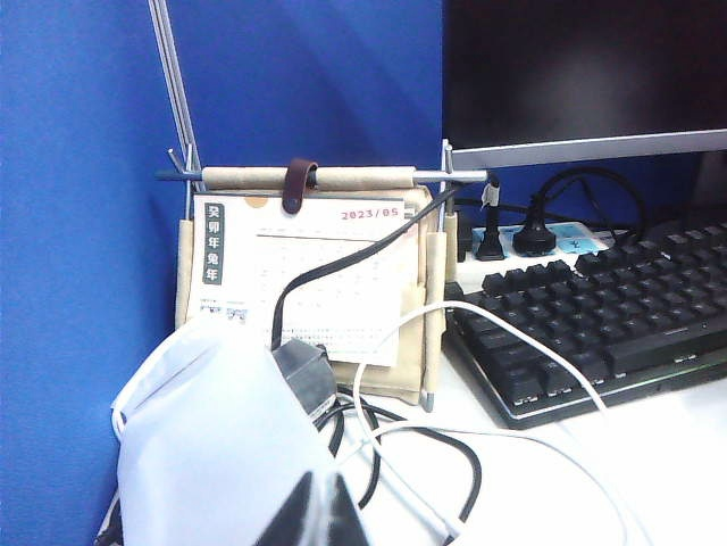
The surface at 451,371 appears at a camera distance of 0.386 m.
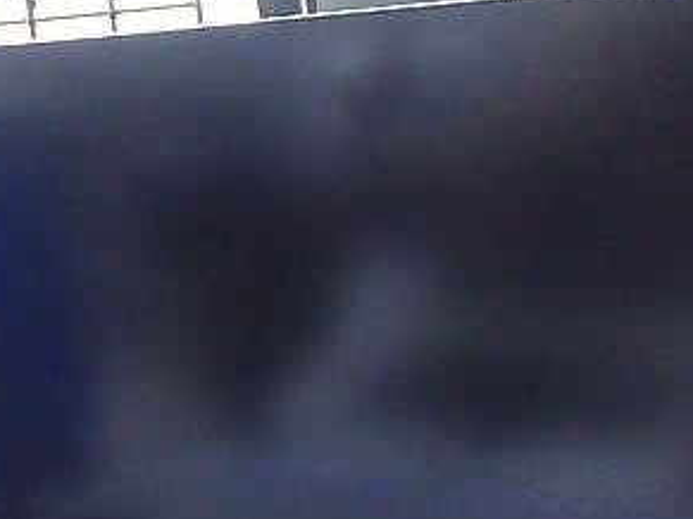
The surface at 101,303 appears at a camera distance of 0.686 m.
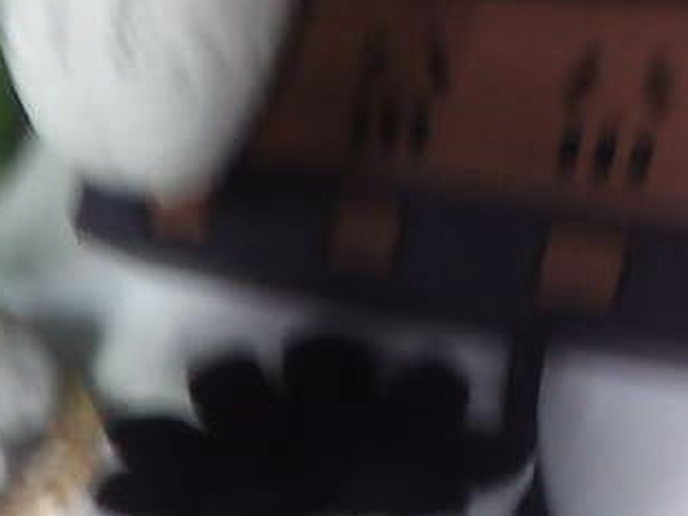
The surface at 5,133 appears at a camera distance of 0.239 m.
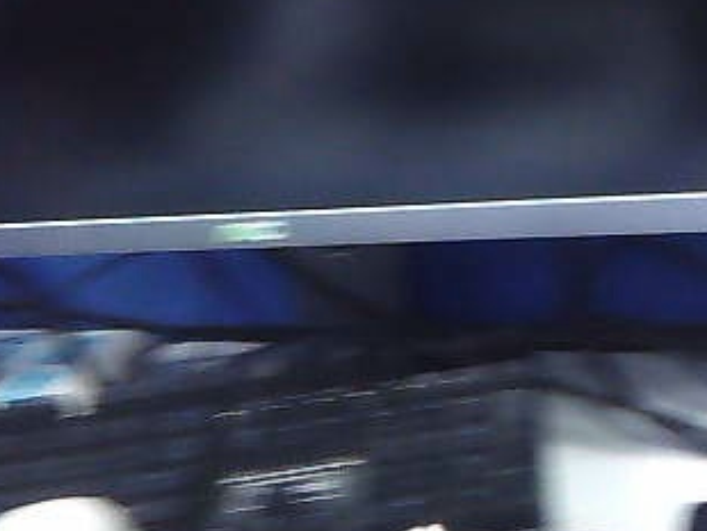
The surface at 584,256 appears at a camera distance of 0.570 m.
